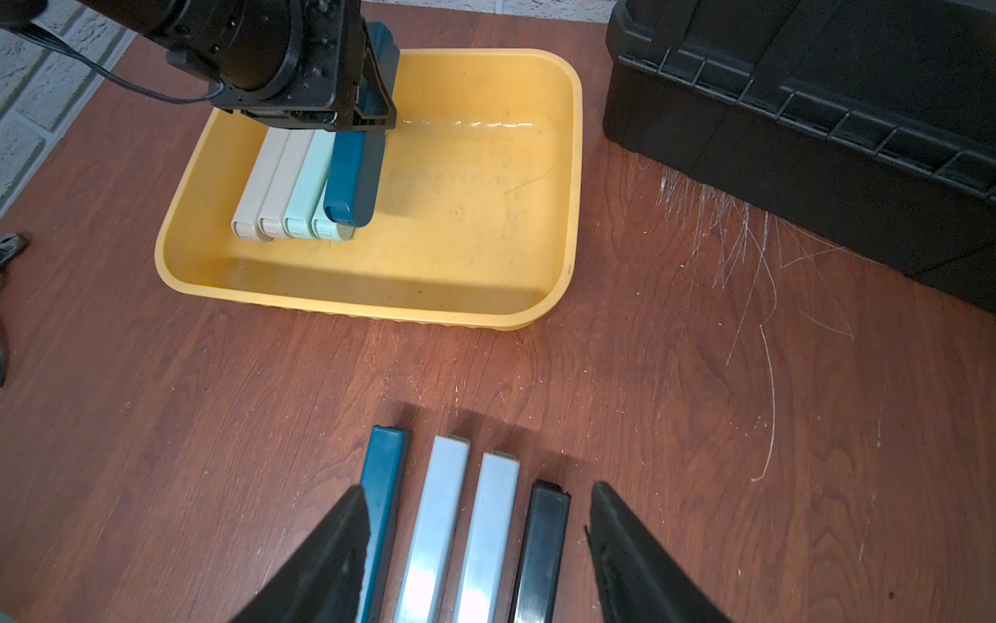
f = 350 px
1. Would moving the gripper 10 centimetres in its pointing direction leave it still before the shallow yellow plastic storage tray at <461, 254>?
Yep
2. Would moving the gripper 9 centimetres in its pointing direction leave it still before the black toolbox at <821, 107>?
Yep
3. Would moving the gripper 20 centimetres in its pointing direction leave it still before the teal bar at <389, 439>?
Nope
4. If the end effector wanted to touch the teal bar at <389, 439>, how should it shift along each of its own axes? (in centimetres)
The hand-frame displacement from the fingertips to the teal bar at <389, 439> is 7.3 centimetres left, 11.1 centimetres down and 12.9 centimetres forward.
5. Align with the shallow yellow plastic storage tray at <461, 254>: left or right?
In the photo, the shallow yellow plastic storage tray at <461, 254> is found to the left of the gripper.
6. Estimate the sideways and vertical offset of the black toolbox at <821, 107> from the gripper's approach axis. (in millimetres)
The alignment correction needed for the black toolbox at <821, 107> in the end effector's frame is 215 millimetres right and 95 millimetres up.
